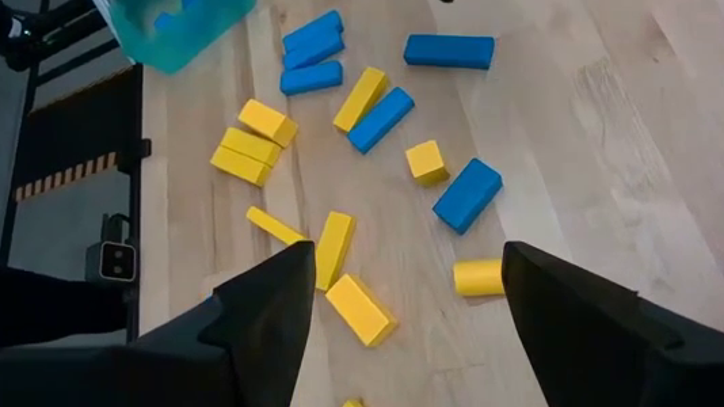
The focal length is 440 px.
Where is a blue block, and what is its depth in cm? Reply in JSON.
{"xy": [475, 186], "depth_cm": 38.1}
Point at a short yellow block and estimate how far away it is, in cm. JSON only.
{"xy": [265, 120], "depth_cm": 49.0}
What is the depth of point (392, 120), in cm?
45.1
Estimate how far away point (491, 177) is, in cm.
37.9
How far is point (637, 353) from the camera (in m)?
0.06
